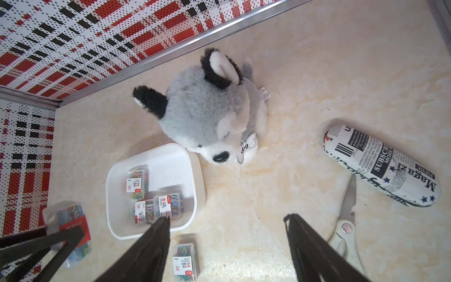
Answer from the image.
Prompt: Find: distance between gripper tips and the plush dog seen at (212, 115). Answer in cm. Round it.
Response: 10 centimetres

Prompt: how much further does the gripper need to advance to be level with the pouch
Answer in cm. Round it.
Response: 14 centimetres

Prompt: Lateral shift needed to align the end effector with the pouch (cm)? Round it.
Response: Right by 24 centimetres

